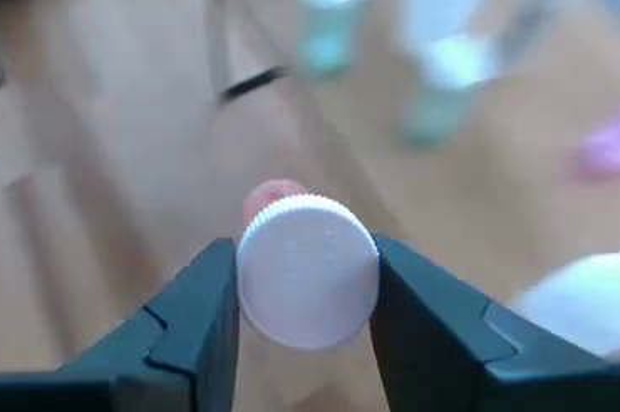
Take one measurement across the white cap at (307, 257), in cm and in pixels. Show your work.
True size ≈ 2.7 cm
Edges: (307, 195), (307, 349)
Size in the image = 349 − 195 = 154 px
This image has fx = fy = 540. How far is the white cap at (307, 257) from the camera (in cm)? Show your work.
Distance = focal length × true size ÷ size in the image = 540 × 2.7 ÷ 154 = 9.5 cm
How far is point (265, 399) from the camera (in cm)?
36.7
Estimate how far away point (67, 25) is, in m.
0.516
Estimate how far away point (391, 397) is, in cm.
8.7
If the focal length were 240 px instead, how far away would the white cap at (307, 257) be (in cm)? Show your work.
Distance = focal length × true size ÷ size in the image = 240 × 2.7 ÷ 154 = 4.2 cm
